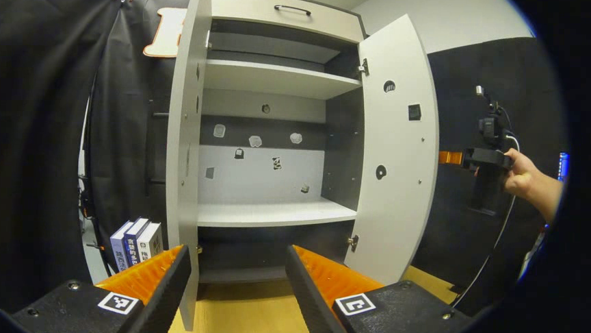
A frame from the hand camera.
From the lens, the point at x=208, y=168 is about 718 mm away.
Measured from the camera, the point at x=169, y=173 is 214 mm away.
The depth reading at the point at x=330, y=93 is 742 mm.
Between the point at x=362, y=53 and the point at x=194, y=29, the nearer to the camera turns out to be the point at x=194, y=29.
